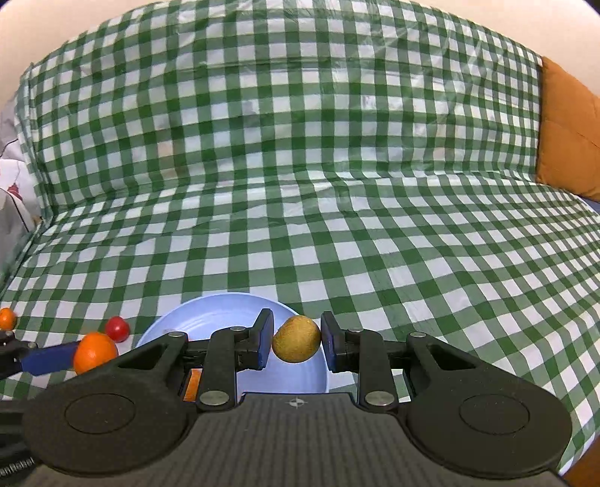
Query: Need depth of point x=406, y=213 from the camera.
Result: 0.48 m.
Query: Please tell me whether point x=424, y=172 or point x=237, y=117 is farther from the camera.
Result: Point x=424, y=172.
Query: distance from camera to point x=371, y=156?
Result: 0.59 m.
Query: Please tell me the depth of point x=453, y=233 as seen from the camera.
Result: 0.44 m.
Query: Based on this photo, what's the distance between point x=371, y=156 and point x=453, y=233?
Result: 0.26 m.
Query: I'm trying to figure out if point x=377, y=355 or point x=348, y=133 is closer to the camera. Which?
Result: Point x=377, y=355.
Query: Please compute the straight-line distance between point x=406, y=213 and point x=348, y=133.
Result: 0.22 m.
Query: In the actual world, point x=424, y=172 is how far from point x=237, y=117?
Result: 0.43 m.
